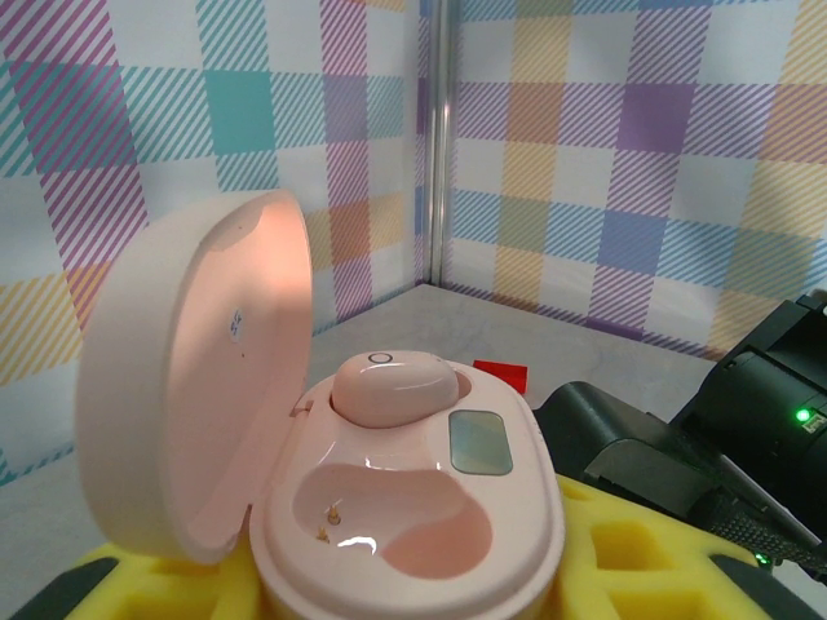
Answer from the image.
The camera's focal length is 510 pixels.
(1) Estimate depth: the charging case. [meters]
Solution: The z-distance from the camera to the charging case is 0.062 m.
(2) How long do you think the earbud is? [meters]
Solution: The true length of the earbud, not its pixel size, is 0.020 m.
(3) How far into the scene is the earbud, counting from the camera? [meters]
Solution: From the viewpoint of this photo, the earbud is 0.078 m away.
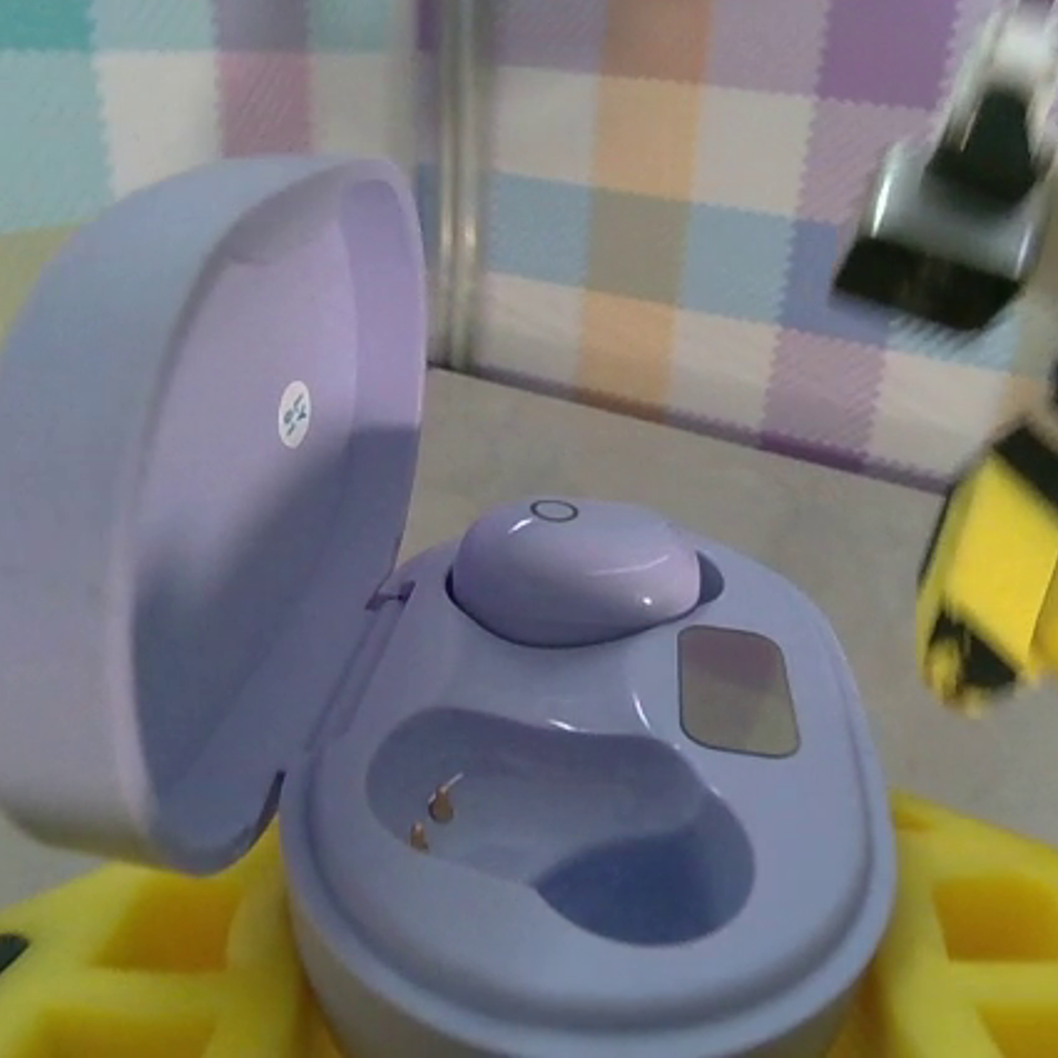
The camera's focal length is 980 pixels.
(4) Estimate depth: the lilac earbud. [meters]
Solution: The z-distance from the camera to the lilac earbud is 0.079 m.
(5) How long do you think the lilac earbud is? [meters]
Solution: The true length of the lilac earbud, not its pixel size, is 0.021 m.
(6) How far into the scene is the lilac charging case, counting from the camera? [meters]
Solution: From the viewpoint of this photo, the lilac charging case is 0.068 m away.
